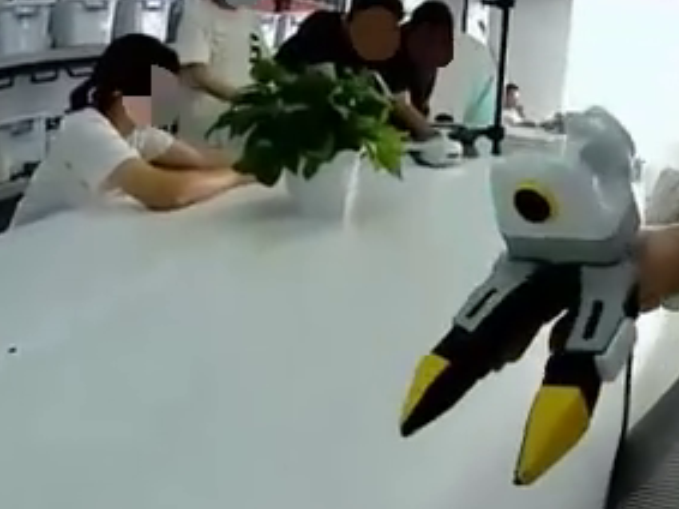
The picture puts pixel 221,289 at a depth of 64.8 cm.
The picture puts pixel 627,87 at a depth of 468.3 cm.
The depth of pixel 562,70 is 501.3 cm.
